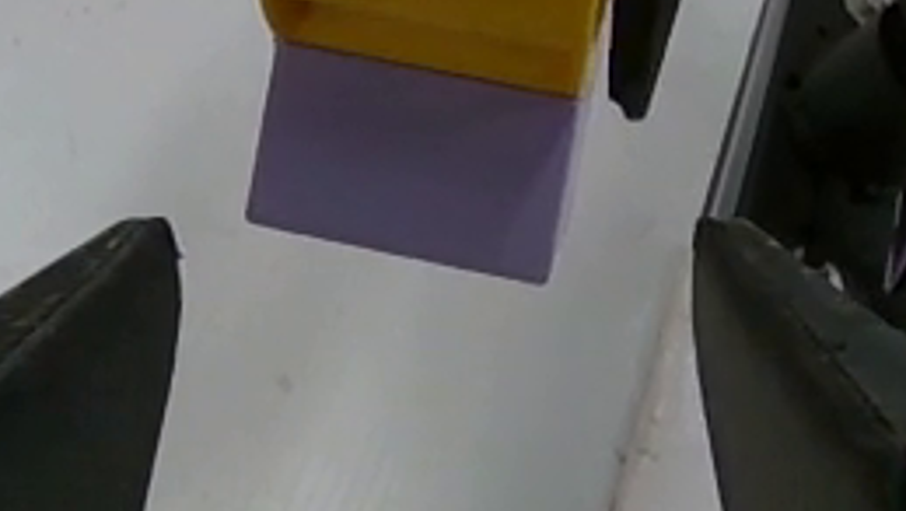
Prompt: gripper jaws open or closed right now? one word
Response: Open

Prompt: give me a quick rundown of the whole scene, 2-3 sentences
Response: Two dark gripper fingers come in from the left and right sides over a pale, slightly marked surface. A purple and orange-yellow object sits ahead of them near the top, with a slim dark piece just to its right. The right edge of the view is dark and cluttered.

Prompt: how big is the purple lego at pixel (418, 166) lengthwise
Tell me briefly.
Response: 30 millimeters or so.

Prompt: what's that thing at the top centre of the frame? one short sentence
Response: It's a smooth, block-like purple piece with an orange-yellow part along its top edge.

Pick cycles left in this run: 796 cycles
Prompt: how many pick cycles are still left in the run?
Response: 796 cycles

